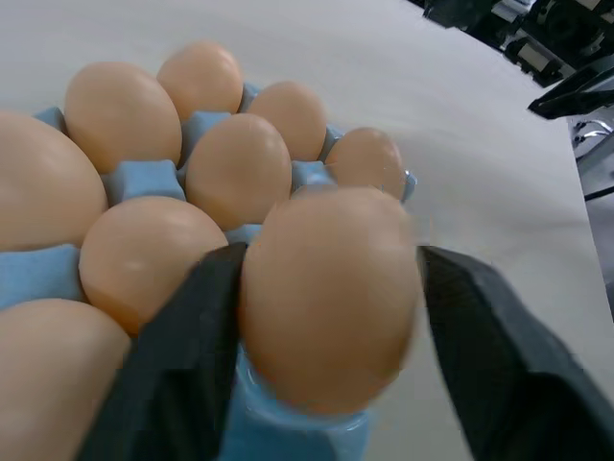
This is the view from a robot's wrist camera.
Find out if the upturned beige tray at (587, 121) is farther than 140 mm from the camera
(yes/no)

I don't see the upturned beige tray anywhere in the frame.

From the point at (363, 322), how far is the point at (425, 251)?

about 28 mm

Work out how far the point at (324, 121) is from the camera's viewpoint.

about 183 mm

Quick check: how far is the point at (397, 309) from the egg at (329, 293)?

about 15 mm

